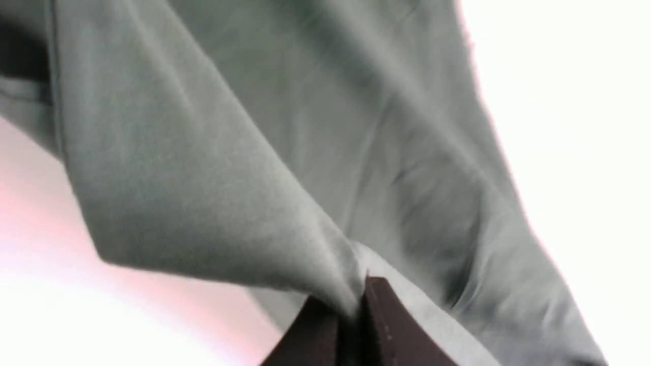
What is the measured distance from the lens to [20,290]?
0.814 feet

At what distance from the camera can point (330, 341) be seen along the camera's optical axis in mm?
84

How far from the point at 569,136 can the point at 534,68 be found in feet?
0.189

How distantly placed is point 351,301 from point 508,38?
296 millimetres

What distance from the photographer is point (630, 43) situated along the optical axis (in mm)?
369

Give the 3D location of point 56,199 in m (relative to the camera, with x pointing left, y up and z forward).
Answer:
(0.152, -0.004, 0.253)

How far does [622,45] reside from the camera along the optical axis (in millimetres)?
367

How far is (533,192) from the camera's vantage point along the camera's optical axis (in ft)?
1.101

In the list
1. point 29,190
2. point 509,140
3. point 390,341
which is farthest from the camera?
point 509,140

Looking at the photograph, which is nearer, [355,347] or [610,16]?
[355,347]

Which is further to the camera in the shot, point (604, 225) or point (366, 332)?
point (604, 225)

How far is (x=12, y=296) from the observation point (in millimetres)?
247

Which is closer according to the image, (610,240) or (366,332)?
(366,332)

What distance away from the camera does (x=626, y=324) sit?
1.182 ft

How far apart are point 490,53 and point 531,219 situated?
4.84 inches

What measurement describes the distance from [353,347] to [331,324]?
0.016 m

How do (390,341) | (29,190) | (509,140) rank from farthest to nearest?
(509,140), (29,190), (390,341)

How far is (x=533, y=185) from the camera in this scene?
33.6 cm

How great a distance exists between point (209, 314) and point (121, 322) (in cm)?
4.7

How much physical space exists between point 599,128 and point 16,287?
403 mm

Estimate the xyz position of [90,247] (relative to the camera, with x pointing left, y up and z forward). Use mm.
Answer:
(136, -31, 258)

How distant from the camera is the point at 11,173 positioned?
0.810 ft

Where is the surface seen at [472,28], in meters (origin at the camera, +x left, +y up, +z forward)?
(-0.096, 0.114, 0.326)
